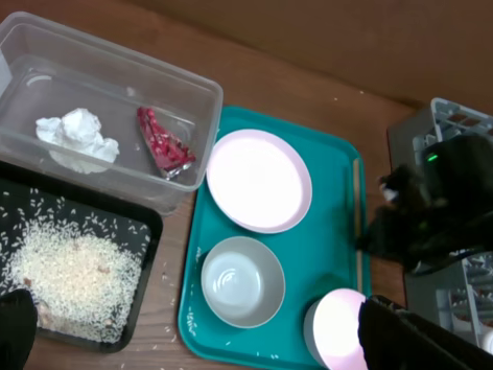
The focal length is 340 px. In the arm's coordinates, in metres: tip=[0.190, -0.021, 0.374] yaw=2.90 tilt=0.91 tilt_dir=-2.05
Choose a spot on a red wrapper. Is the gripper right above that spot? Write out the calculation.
Red wrapper: pixel (173, 156)
Where the gripper would land: (111, 330)
Gap right in the image ≈ 0.063 m
Gap up in the image ≈ 0.246 m
Image right, in the arm's axes = (cos(yaw), sin(yaw)) = (cos(2.90), sin(2.90)) = (-0.971, 0.239)
Image up, in the arm's axes = (-sin(yaw), cos(yaw)) = (-0.239, -0.971)
Move = gap right · image right + gap up · image up = 0.063 · (-0.971, 0.239) + 0.246 · (-0.239, -0.971) = (-0.120, -0.224) m
New position = tip + move = (0.190, -0.021) + (-0.120, -0.224) = (0.070, -0.245) m
Distance to move = √((-0.120)² + (-0.224)²) = 0.254 m
Lined up (within 0.02 m)? 0.254 ≥ 0.02, so no
